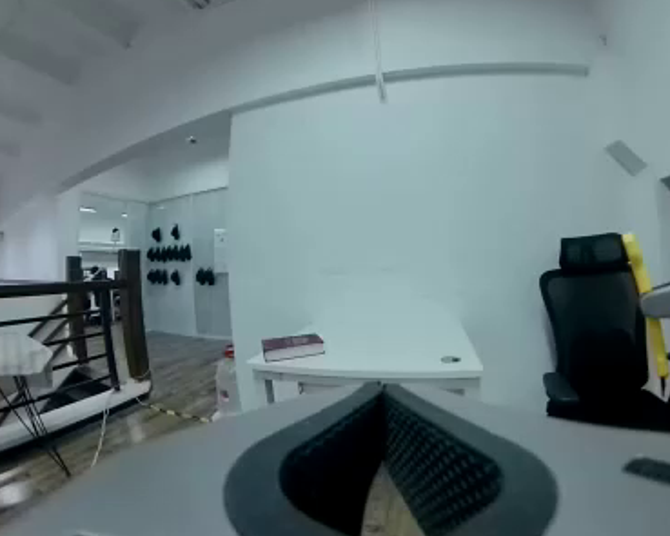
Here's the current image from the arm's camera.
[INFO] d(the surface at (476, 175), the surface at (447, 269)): 0.52 m
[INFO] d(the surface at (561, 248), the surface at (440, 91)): 1.05 m
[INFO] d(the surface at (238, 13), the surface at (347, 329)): 2.52 m
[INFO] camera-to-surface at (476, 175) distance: 1.23 m
